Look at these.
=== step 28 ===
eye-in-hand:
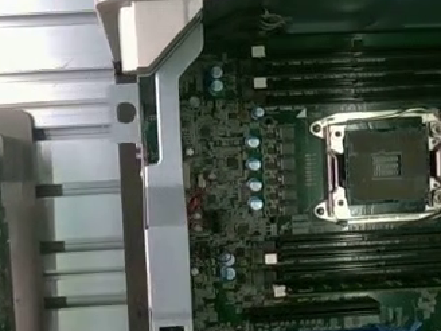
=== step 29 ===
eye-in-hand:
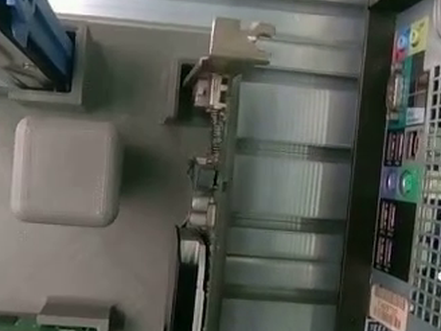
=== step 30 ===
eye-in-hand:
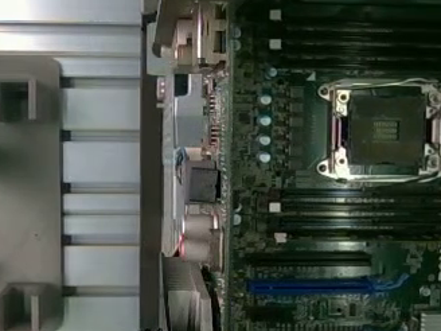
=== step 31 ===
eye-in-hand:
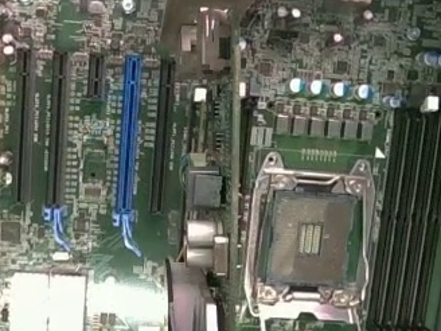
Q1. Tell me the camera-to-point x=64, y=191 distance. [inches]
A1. 12.1

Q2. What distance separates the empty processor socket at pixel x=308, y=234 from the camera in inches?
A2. 13.0

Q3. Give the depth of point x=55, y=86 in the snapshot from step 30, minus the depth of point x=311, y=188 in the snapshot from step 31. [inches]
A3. 2.2

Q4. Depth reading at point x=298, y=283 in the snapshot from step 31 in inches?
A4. 13.1

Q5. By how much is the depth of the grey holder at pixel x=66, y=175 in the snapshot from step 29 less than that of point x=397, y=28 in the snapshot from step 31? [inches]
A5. 7.6

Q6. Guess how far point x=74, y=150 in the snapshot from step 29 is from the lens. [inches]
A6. 5.4

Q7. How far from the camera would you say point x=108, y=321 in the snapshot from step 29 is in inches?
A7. 10.0

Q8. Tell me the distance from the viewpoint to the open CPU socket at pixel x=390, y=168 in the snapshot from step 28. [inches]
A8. 14.7

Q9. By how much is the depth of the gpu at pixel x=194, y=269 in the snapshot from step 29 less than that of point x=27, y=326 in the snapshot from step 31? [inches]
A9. 3.9

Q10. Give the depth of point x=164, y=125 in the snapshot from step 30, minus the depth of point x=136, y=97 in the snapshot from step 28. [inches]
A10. 4.9

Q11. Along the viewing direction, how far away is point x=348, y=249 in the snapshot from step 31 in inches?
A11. 13.2

